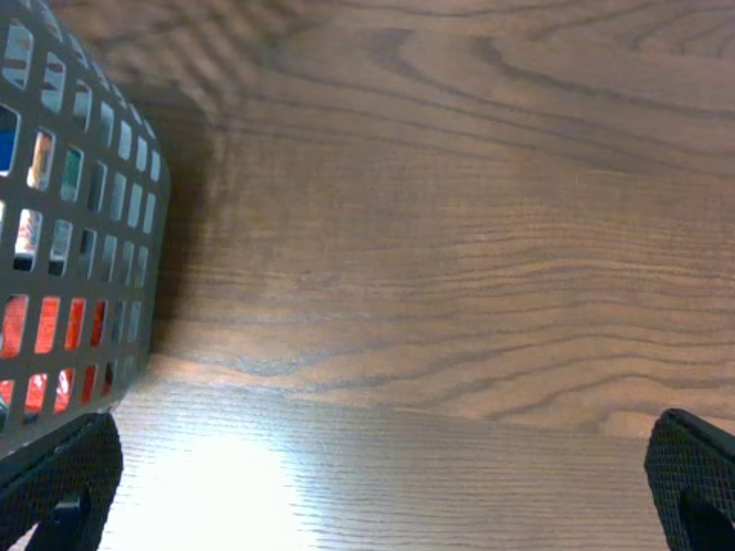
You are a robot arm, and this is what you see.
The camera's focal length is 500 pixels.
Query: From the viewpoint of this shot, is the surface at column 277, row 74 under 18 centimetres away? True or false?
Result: False.
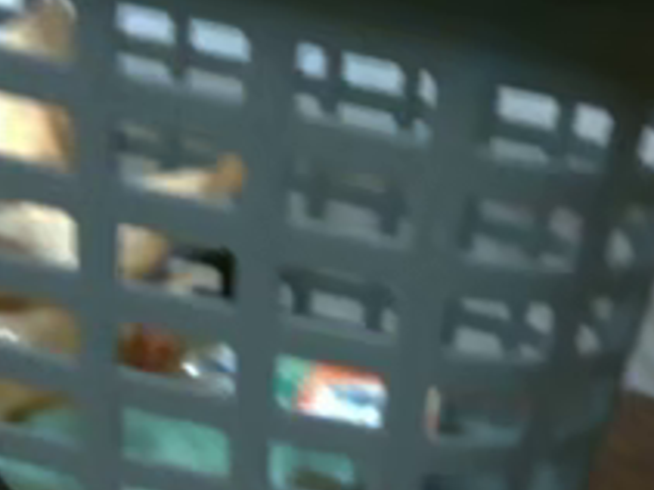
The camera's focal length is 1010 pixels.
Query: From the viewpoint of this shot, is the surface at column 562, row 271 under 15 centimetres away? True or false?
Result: False.
